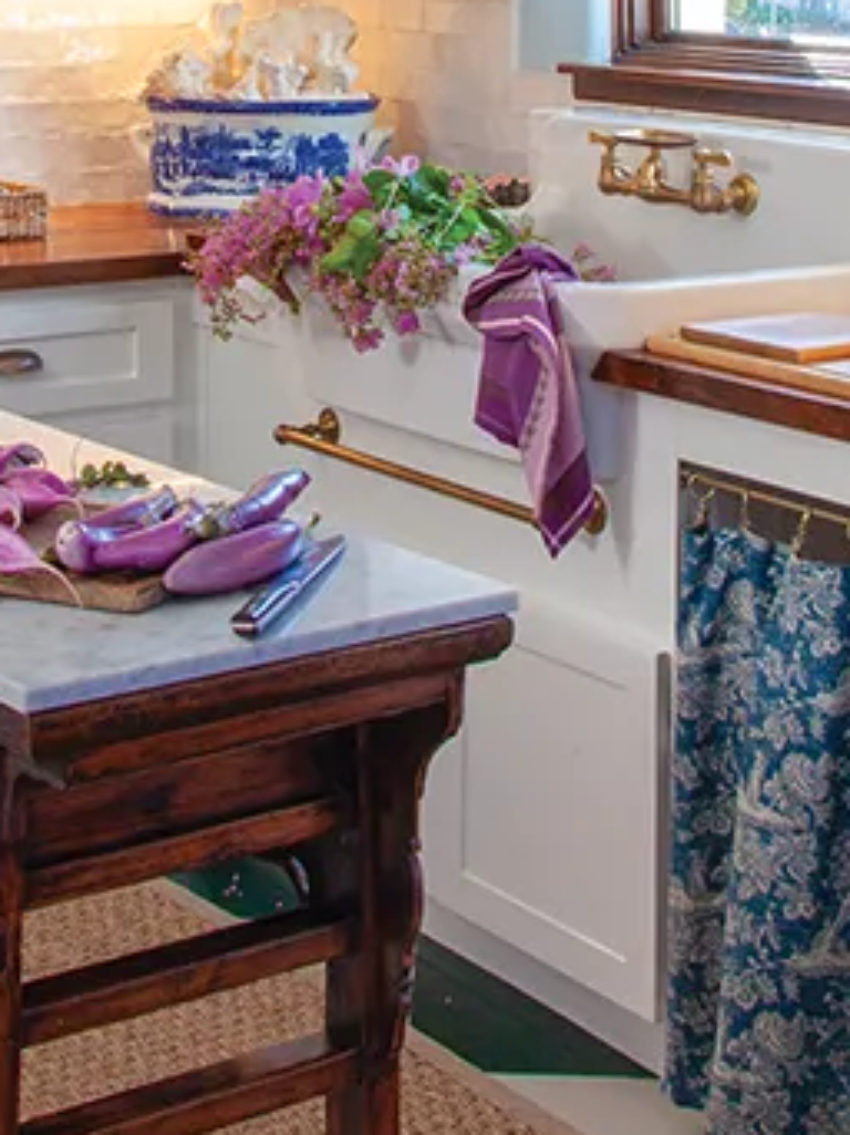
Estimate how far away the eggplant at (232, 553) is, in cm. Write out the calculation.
Endpoints: (161, 583), (301, 544)
Real size ≈ 12.4 cm
Size in the image = √((301 − 161)² + (583 − 544)²) = 145 px
Focal length ≈ 2670 px
Distance = focal length × real size ÷ size in the image = 2670 × 12.4 ÷ 145 = 228.3 cm
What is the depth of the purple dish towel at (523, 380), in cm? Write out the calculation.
Endpoints: (523, 243), (553, 557)
Real size ≈ 39.6 cm
Size in the image = √((553 − 523)² + (557 − 243)²) = 315 px
Distance = focal length × real size ÷ size in the image = 2670 × 39.6 ÷ 315 = 335.7 cm
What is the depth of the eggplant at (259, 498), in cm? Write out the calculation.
Endpoints: (213, 536), (307, 472)
Real size ≈ 10.2 cm
Size in the image = √((307 − 213)² + (536 − 472)²) = 114 px
Distance = focal length × real size ÷ size in the image = 2670 × 10.2 ÷ 114 = 238.9 cm
